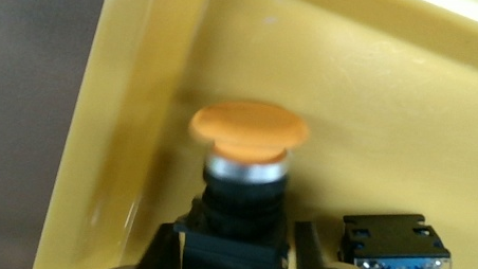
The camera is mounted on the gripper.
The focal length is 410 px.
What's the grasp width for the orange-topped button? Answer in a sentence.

The width of the orange-topped button is 3.8 cm.

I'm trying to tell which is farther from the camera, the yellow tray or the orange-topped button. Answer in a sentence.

In terms of distance to the camera, between the yellow tray and the orange-topped button the larger belongs to the yellow tray.

